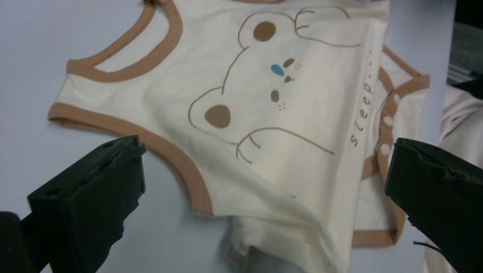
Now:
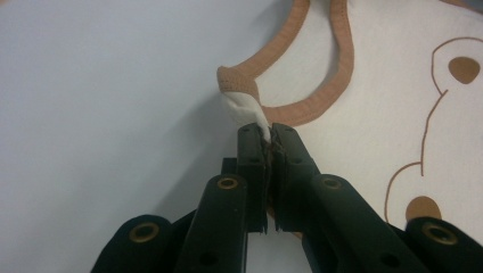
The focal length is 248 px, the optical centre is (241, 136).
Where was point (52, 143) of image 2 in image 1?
out of view
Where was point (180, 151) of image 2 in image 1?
[47, 89]
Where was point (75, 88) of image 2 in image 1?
out of view
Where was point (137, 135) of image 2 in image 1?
[15, 81]
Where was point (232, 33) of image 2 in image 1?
[101, 14]
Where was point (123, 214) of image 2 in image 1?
out of view
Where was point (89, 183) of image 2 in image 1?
out of view
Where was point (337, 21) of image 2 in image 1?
out of view
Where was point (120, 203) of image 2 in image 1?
out of view
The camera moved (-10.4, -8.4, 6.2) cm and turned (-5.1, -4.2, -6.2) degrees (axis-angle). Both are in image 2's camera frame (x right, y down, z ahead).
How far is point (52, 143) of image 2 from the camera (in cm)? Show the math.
Same point in image 1: out of view, so can't triangulate
Estimated depth ≈ 14.8 cm
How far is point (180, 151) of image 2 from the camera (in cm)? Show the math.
Same point in image 1: (47, 89)
Lens distortion: small
With the camera's turn undone = (47, 89) rotated by (5.1, 4.2, 6.2) degrees = (78, 49)
Shift in x = 78 − 180 = -102 px
Pixels from centre = 78 − 241 = -163 px
Depth = (focal length × move right − pixels from centre × move ahead) / shift = (248 × (-10.4) − (-163) × 6.2) / (-102) = (-2579.2 − (-1010.6)) / (-102) = -1568.6 / (-102) = 15.4 cm
